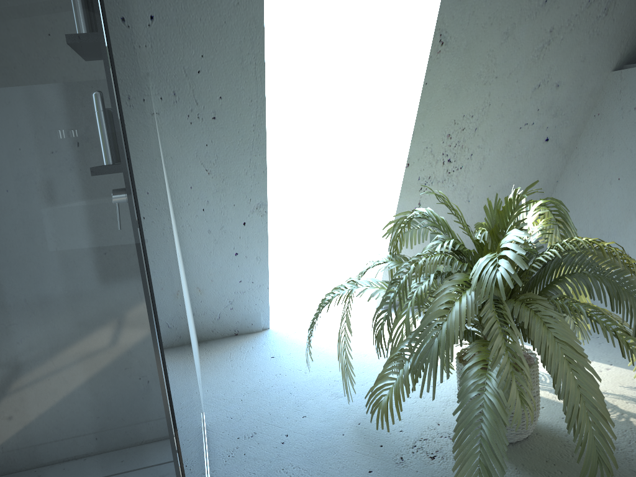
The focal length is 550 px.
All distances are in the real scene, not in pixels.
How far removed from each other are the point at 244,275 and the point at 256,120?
0.95m

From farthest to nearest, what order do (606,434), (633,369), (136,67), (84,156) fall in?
(633,369)
(606,434)
(136,67)
(84,156)

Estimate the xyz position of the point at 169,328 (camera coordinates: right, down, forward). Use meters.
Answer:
(-0.29, 0.18, 1.08)

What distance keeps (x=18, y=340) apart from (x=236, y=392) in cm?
185

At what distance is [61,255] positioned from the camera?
0.76m

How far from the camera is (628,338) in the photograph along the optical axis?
1.56 metres

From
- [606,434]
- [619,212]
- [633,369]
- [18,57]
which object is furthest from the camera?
[619,212]

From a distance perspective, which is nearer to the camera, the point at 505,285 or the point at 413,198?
the point at 505,285

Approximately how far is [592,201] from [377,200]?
1083 mm

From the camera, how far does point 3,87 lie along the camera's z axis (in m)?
0.69

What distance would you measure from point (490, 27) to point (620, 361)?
4.94ft

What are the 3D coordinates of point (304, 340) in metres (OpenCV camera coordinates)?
(-0.07, 0.56, 3.03)

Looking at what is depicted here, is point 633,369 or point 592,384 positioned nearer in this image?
point 592,384

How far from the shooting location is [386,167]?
9.35ft

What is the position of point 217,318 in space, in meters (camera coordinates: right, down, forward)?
(-0.56, 0.44, 3.06)

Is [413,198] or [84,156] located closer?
[84,156]

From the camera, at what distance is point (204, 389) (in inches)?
100

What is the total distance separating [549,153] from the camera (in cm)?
280

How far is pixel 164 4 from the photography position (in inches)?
70.8

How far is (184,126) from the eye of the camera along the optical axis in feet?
7.02

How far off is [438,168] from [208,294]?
4.41ft

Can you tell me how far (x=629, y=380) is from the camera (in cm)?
219

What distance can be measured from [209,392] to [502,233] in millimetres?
1505
